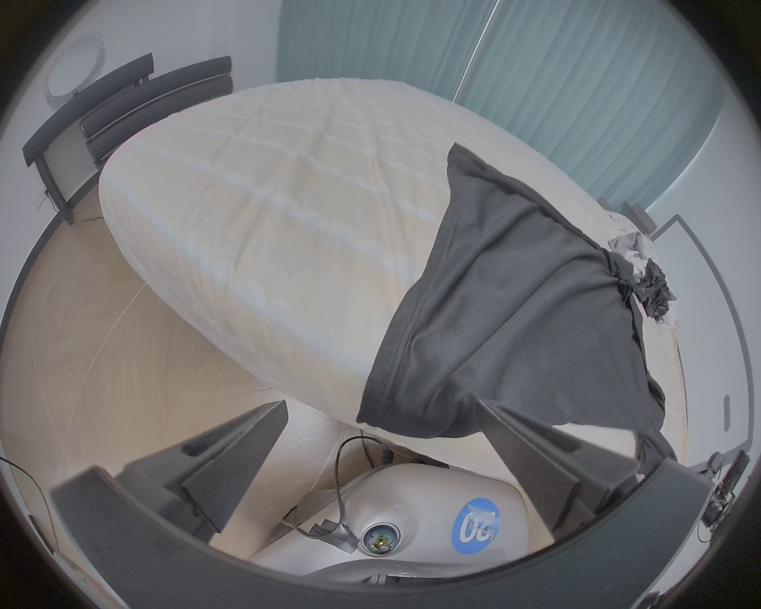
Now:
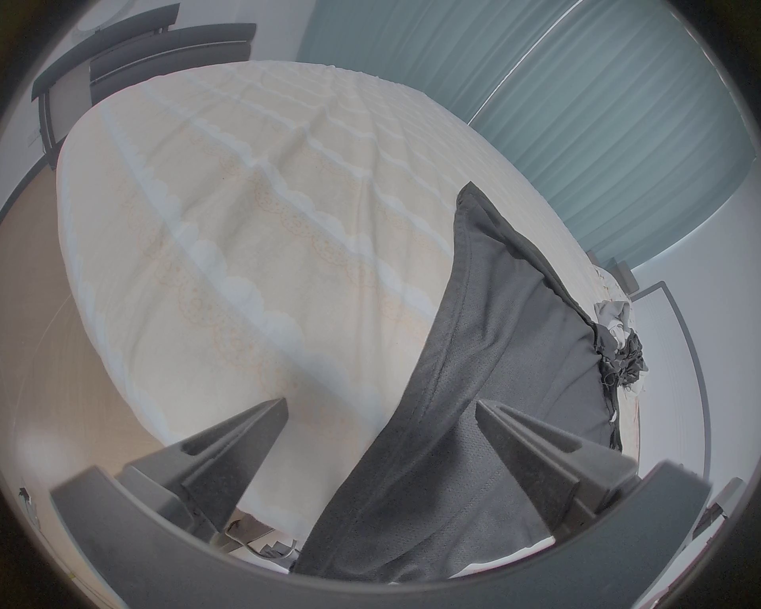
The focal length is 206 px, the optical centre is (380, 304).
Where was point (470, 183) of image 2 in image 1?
[455, 144]
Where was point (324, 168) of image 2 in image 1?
[343, 152]
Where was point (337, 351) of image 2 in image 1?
[380, 243]
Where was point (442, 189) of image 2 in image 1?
[434, 154]
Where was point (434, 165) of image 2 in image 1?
[424, 139]
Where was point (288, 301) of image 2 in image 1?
[344, 221]
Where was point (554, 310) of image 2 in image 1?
[554, 233]
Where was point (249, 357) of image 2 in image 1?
[325, 249]
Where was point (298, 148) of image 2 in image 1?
[321, 143]
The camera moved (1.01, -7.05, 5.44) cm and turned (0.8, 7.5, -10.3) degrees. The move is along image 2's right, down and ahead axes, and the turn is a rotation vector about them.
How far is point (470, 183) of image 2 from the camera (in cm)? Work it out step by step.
Same point in image 1: (455, 144)
Lens distortion: too large to triangulate
Depth ≈ 23.2 cm
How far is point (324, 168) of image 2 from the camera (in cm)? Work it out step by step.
Same point in image 1: (343, 152)
Lens distortion: too large to triangulate
Depth ≈ 15.7 cm
